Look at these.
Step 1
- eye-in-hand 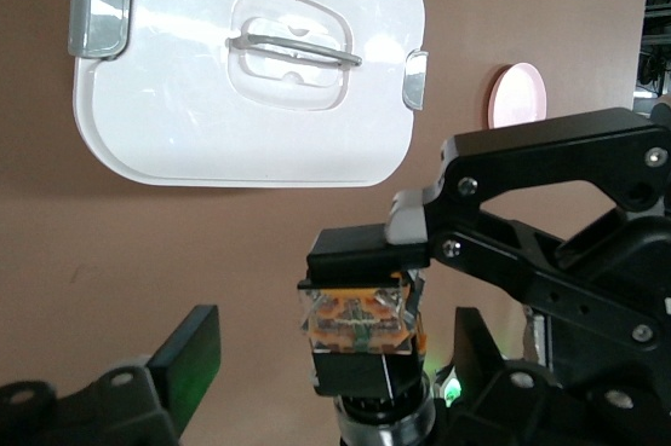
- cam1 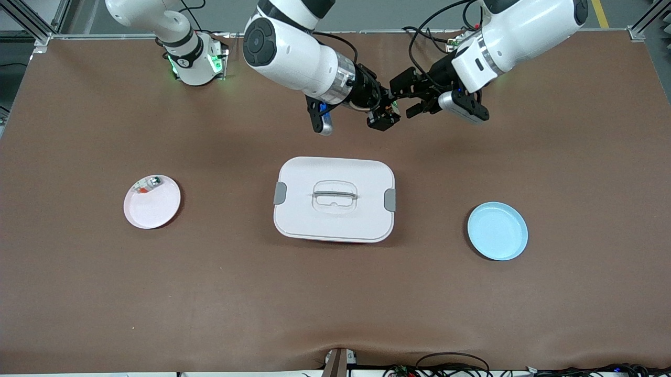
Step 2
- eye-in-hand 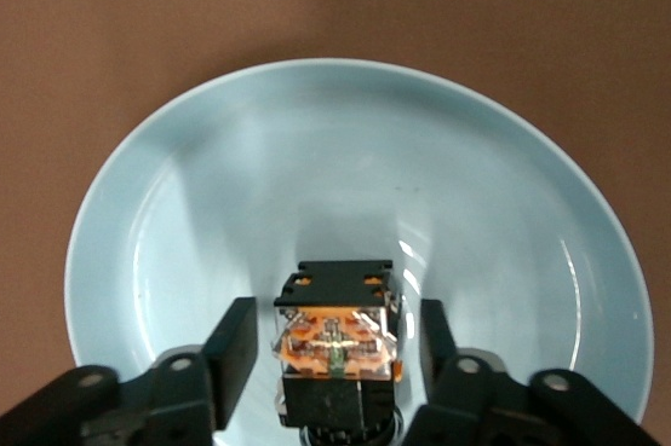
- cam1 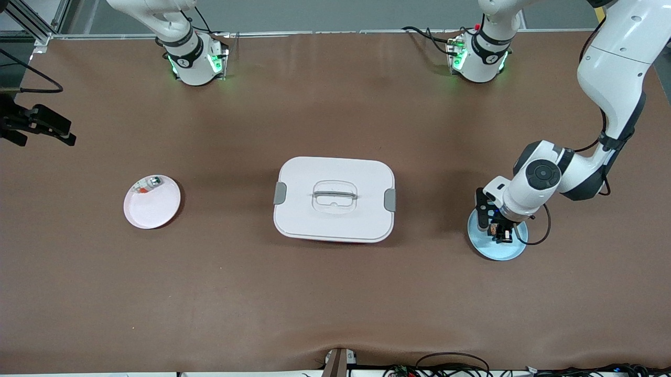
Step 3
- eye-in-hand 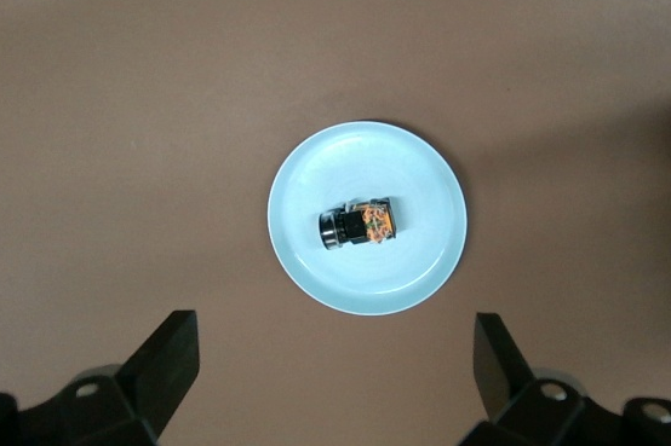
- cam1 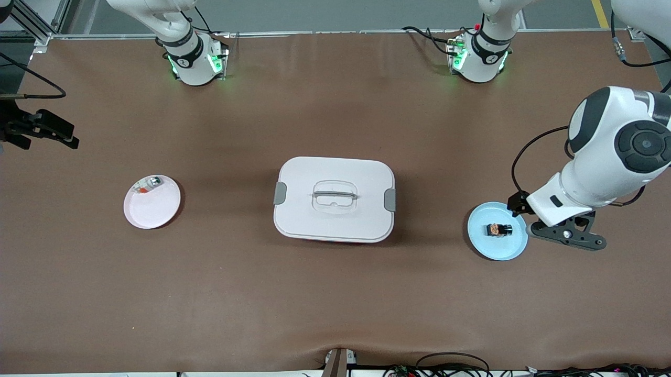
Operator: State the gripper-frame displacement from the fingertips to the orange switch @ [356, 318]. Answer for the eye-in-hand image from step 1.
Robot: Right by 0.8 cm, then up by 1.8 cm, then back by 2.5 cm.
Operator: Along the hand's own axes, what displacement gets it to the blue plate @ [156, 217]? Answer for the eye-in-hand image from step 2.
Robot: Left by 6.0 cm, then up by 4.4 cm, then back by 0.3 cm.
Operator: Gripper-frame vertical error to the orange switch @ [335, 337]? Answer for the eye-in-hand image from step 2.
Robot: Up by 1.5 cm.
